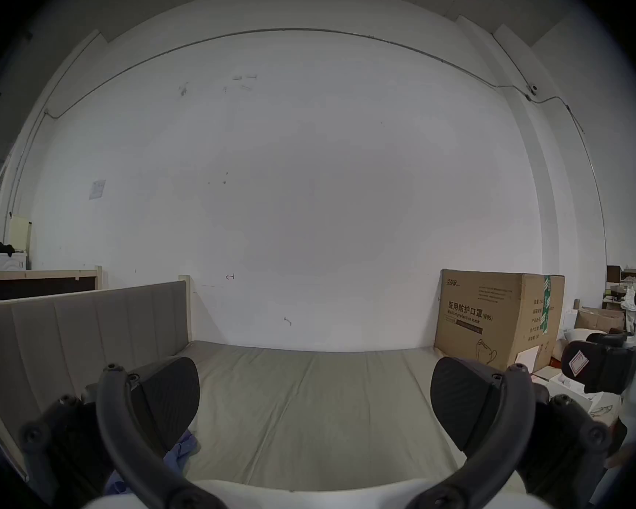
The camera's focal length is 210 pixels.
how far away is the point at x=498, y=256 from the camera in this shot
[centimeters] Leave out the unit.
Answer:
115.9
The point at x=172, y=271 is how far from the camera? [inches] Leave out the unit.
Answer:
41.4
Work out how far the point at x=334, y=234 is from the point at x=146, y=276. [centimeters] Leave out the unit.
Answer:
121.5
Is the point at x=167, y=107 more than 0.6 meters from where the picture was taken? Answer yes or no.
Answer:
yes
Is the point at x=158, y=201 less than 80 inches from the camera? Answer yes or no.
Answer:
yes
